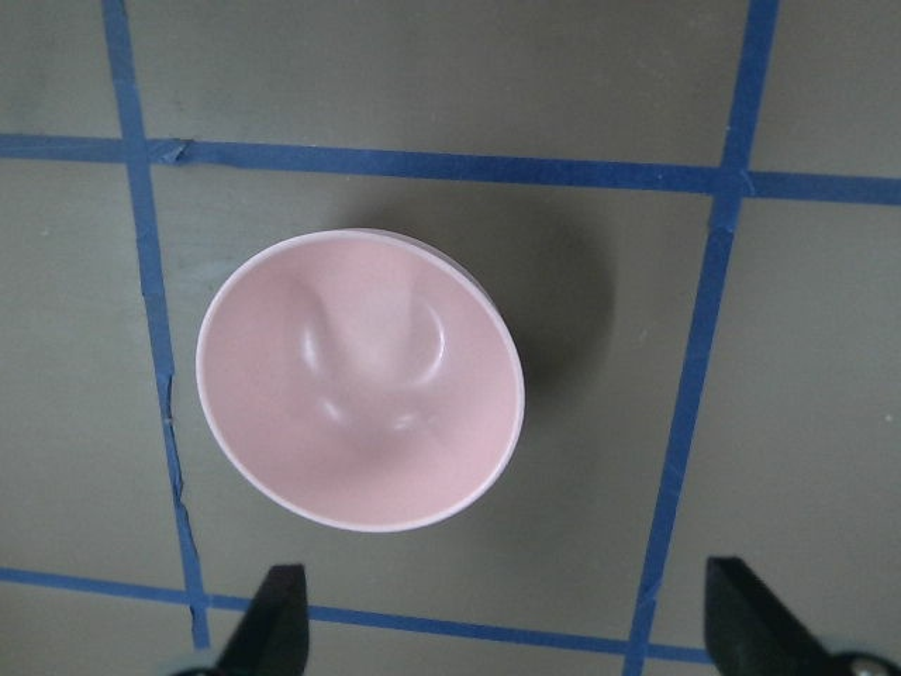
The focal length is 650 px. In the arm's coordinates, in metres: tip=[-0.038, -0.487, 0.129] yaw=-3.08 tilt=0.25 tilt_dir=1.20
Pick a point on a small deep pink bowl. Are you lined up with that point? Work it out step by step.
Small deep pink bowl: at (361, 387)
Spot straight below the gripper: (510, 434)
Error right in the picture: about -0.066 m
Error up in the picture: about -0.006 m (measured in the arm's xy plane; from this camera angle, the point appears above the landing spot)
Picture right, in the arm's axes = (cos(yaw), sin(yaw)) = (cos(-3.08), sin(-3.08)) = (-0.998, -0.062)
Picture up, in the arm's axes = (-sin(yaw), cos(yaw)) = (0.062, -0.998)
Move = error right * picture right + error up * picture up = -0.066 * (-0.998, -0.062) + (-0.006) * (0.062, -0.998) = (0.065, 0.010) m
New position = tip + move = (-0.038, -0.487) + (0.065, 0.010) = (0.027, -0.477) m
Distance to move = sqrt(0.065^2 + 0.010^2) = 0.066 m
Lined up (within 0.02 m)? 0.066 >= 0.02, so no
